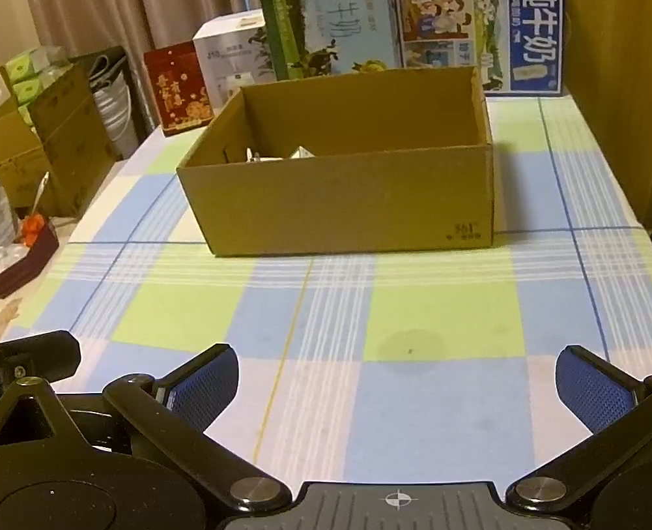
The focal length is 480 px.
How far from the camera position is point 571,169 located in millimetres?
587

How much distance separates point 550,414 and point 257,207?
362 millimetres

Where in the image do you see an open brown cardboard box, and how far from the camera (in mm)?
(347, 199), 500 mm

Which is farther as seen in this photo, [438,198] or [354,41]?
[354,41]

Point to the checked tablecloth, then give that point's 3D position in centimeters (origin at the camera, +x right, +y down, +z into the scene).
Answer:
(399, 316), at (7.2, 5.1, 47.4)

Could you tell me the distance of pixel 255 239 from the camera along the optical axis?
566 mm

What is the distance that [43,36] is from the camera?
173.8 cm

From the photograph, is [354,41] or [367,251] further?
[354,41]

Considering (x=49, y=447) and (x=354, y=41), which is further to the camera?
(x=354, y=41)

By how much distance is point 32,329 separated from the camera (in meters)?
0.562

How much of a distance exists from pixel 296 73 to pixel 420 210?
41.9cm

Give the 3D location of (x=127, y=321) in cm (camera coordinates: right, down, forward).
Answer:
(-23.7, 6.9, 54.4)

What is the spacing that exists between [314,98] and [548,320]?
16.84 inches

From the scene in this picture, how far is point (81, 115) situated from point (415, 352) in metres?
1.470

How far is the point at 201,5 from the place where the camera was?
64.05 inches

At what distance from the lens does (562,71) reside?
0.705 m

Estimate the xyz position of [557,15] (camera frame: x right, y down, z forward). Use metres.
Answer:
(0.362, -0.400, 0.642)

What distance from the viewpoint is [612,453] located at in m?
0.060

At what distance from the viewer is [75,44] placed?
1.806 m
